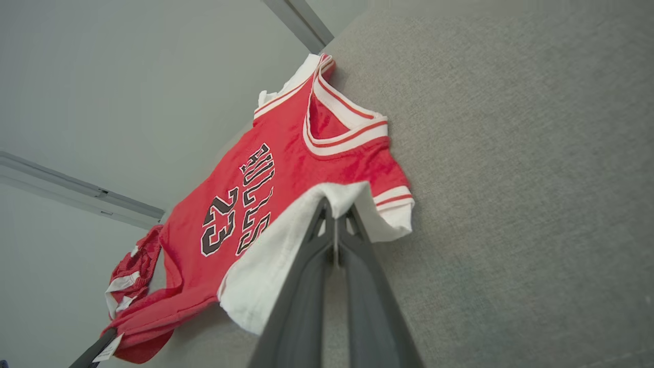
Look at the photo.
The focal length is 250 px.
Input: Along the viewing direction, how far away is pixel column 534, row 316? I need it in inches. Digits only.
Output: 5
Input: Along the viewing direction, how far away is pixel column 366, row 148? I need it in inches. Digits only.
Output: 9
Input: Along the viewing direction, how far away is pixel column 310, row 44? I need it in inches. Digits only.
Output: 27
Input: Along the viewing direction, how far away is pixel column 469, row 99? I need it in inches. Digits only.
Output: 7
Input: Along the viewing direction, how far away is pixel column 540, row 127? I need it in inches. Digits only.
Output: 6
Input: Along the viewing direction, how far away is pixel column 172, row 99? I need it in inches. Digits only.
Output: 30
